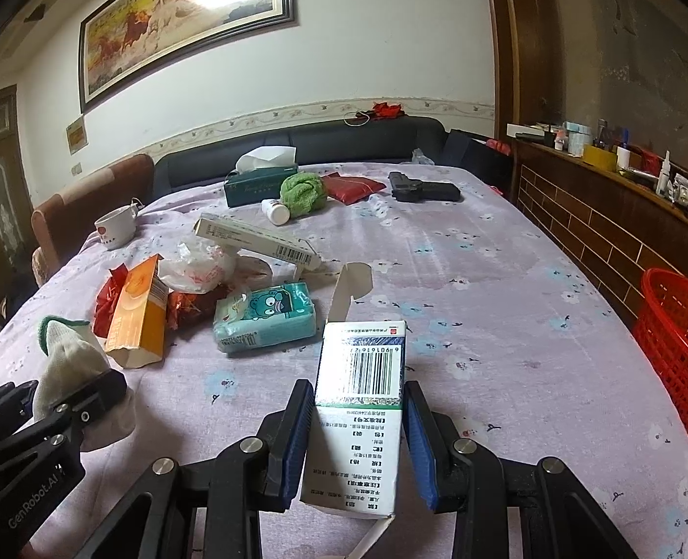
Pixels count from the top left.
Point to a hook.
I can't spot any hook.
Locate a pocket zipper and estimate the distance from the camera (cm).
This image doesn't seem to have a pocket zipper in it.
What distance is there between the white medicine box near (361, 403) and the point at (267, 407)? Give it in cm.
9.1 cm
